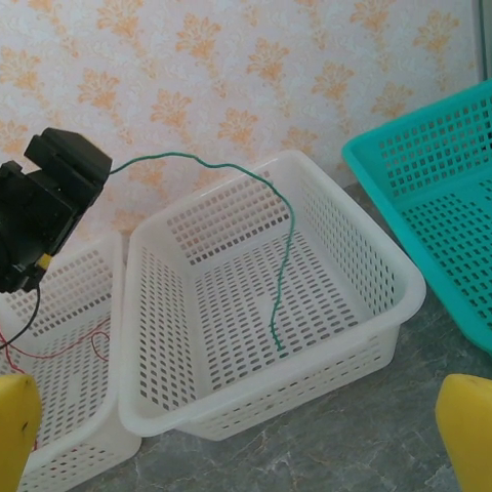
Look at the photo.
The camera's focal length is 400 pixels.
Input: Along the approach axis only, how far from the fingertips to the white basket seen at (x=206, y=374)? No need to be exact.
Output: ~27 centimetres
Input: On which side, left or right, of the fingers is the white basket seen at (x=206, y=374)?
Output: left
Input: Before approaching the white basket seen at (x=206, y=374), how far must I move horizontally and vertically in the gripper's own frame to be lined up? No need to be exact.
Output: left 3 centimetres, down 25 centimetres
